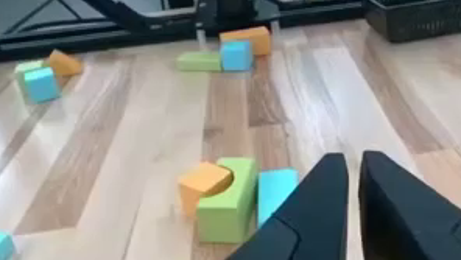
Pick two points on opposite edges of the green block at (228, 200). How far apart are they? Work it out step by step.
Physical size ≈ 3.7 cm
Opposite edges: (201, 200), (254, 200)
Size in the image = 254 - 201 = 53 px
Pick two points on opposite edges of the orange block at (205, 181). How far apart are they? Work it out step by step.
Physical size ≈ 3.4 cm
Opposite edges: (183, 201), (222, 167)
Size in the image = √((222 - 183)² + (201 - 167)²) = 52 px
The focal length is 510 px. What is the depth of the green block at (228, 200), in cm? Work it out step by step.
Depth = focal length · physical size / size in the image = 510 · 3.7 / 53 = 35.6 cm
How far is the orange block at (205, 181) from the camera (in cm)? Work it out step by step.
Depth = focal length · physical size / size in the image = 510 · 3.4 / 52 = 33.3 cm
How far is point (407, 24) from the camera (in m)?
0.615
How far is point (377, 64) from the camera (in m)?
0.556
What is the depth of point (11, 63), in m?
0.663
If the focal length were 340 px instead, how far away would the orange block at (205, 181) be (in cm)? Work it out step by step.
Depth = focal length · physical size / size in the image = 340 · 3.4 / 52 = 22.2 cm
